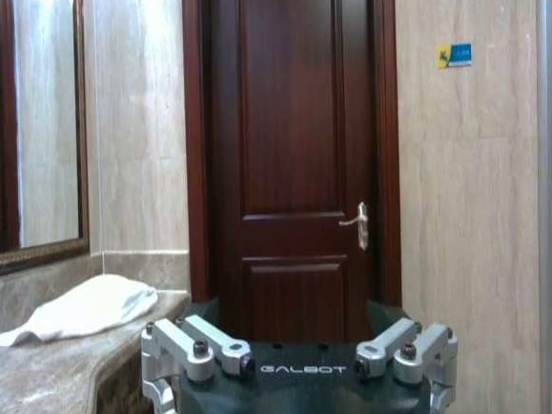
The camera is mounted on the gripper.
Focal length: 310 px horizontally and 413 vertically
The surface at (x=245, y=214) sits 4 feet from the camera.
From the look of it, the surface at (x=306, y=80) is 4 feet from the camera.
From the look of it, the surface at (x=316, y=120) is 4 feet from the camera.
